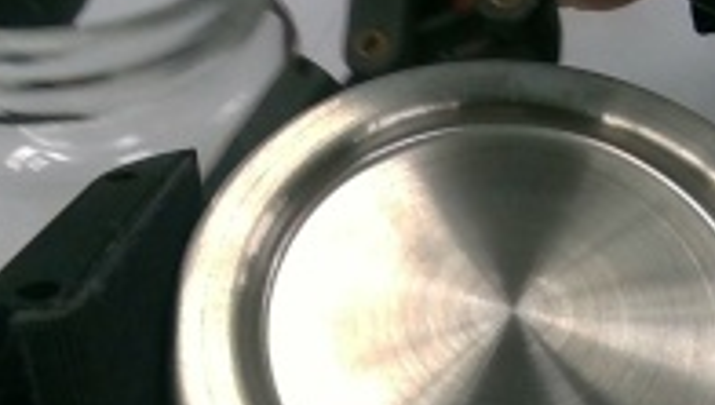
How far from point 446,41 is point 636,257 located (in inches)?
3.06

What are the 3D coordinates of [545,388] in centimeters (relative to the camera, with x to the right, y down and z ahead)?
(1.9, 1.9, 7.6)

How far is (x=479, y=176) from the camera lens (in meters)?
0.091

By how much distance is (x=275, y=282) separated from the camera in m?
0.086

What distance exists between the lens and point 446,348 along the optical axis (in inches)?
3.14

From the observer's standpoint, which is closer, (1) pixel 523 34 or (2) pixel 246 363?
(2) pixel 246 363

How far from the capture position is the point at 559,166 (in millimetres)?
92

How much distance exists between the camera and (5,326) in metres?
0.075

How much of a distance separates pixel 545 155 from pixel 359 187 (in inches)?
0.87

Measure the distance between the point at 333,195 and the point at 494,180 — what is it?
0.019 meters

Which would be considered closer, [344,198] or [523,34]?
[344,198]

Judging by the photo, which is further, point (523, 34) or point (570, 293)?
point (523, 34)

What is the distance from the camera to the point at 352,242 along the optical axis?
89 millimetres

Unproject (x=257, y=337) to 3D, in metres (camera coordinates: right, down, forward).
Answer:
(-0.010, 0.014, 0.082)

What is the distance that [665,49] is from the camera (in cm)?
38.7

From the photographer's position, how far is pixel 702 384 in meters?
0.075

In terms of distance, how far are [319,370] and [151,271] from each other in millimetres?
23

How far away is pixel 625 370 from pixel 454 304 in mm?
19

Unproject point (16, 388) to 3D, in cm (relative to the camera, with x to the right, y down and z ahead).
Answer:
(-3.2, 1.8, 7.8)

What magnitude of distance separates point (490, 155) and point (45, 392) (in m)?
0.053

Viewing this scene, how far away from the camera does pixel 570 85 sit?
9.7cm
